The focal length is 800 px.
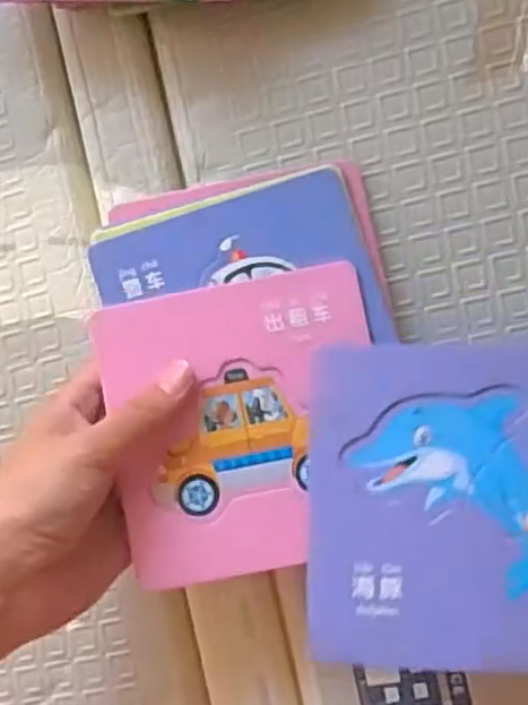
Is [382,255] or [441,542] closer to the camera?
[441,542]

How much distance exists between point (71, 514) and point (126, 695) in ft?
0.48

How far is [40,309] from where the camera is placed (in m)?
0.40

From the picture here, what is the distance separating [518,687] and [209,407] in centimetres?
20.6

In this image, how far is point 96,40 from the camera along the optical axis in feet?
1.26

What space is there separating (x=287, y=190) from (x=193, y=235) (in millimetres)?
48

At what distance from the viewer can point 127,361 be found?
0.34 metres

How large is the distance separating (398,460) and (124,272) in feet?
0.47

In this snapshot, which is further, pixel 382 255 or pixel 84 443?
pixel 382 255

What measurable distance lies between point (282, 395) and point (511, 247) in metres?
0.13

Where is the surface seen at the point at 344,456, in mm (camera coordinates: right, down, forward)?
(32, 41, 319)

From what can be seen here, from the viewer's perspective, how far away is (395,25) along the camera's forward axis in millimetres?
373

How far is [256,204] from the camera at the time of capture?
36.2cm

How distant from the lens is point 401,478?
0.32 meters

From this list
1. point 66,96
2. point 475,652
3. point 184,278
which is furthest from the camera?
point 66,96

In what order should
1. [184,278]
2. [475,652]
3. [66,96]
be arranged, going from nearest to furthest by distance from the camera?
[475,652] < [184,278] < [66,96]

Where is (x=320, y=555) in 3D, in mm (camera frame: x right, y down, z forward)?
(22, 80, 318)

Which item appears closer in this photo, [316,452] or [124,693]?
[316,452]

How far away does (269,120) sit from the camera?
38.0 centimetres

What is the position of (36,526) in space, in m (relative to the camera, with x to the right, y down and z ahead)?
(-0.087, 0.067, 0.301)

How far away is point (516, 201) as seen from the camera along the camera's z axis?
374mm

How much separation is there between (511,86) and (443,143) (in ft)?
0.13

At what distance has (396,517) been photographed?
316 millimetres
